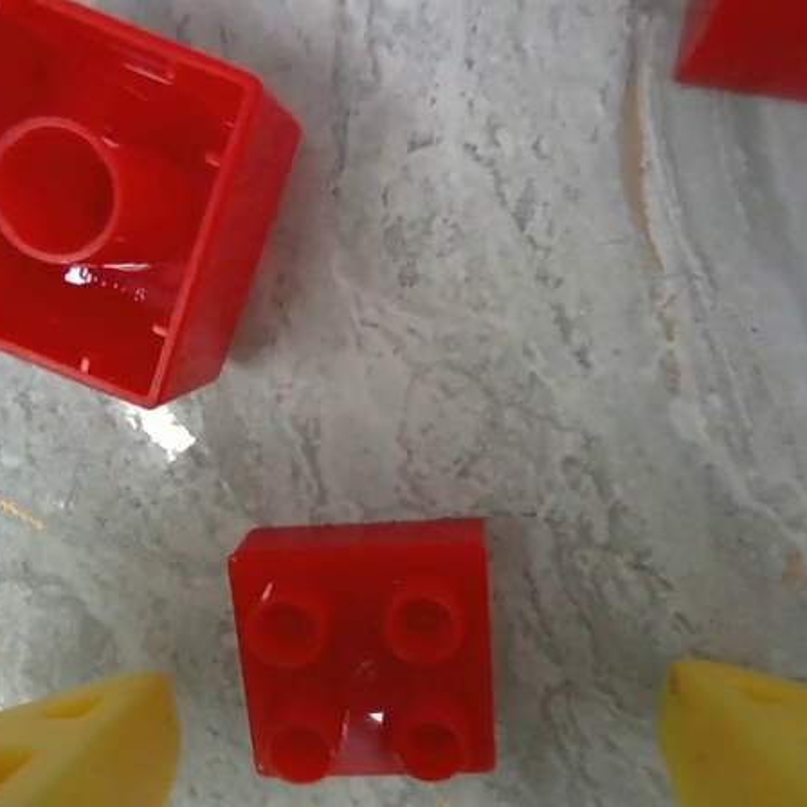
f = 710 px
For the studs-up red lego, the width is 3.1 centimeters.
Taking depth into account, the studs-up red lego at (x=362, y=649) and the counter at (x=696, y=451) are 4.9 centimeters apart.
